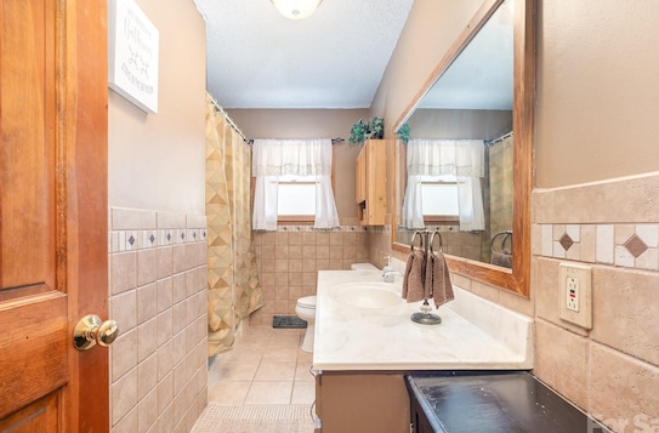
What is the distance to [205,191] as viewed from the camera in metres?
2.05

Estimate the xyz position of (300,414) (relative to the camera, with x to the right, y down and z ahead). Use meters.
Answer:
(-0.18, 1.19, 1.78)

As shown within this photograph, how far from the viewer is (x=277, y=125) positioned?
11.4 ft

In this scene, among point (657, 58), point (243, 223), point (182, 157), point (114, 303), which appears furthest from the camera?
point (243, 223)

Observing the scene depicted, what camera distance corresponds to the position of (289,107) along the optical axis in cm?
345

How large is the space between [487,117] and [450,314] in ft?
2.45

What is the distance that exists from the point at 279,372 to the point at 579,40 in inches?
95.3

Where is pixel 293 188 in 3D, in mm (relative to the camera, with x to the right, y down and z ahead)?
(-424, -312, 3514)

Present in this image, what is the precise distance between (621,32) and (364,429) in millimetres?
1021

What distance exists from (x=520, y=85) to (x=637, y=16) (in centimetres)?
29

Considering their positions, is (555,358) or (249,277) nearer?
(555,358)

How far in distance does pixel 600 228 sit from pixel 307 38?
2.18 meters

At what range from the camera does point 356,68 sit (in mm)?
2660

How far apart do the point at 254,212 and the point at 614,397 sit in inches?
124

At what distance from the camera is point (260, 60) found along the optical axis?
2.51 m

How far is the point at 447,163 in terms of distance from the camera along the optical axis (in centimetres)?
143

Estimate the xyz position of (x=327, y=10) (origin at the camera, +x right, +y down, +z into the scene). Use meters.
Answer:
(-0.02, -1.27, 1.96)

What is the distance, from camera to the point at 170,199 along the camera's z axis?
1.48 m

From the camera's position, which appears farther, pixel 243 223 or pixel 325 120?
pixel 325 120

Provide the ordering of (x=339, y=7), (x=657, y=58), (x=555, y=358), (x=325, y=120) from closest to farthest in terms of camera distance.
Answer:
(x=657, y=58), (x=555, y=358), (x=339, y=7), (x=325, y=120)

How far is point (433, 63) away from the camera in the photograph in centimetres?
155

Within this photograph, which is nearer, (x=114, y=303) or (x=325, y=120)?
(x=114, y=303)

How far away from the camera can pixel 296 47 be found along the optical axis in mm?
2352
